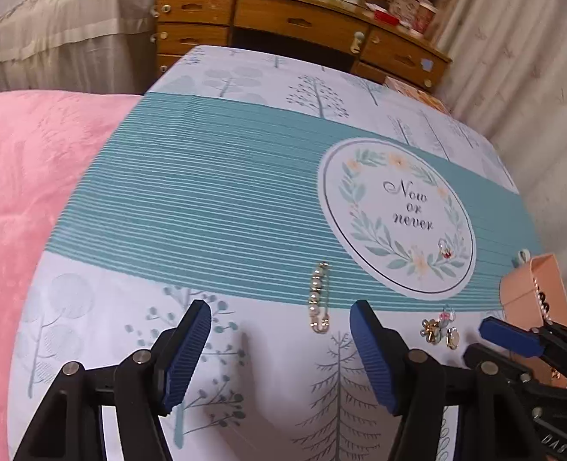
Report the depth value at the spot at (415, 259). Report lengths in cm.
22.2
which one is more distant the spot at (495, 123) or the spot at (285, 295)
spot at (495, 123)
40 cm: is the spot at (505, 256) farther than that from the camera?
no
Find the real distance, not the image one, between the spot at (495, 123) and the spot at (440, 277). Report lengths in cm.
70.7
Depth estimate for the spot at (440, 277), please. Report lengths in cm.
21.7
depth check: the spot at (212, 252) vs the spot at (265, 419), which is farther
spot at (212, 252)
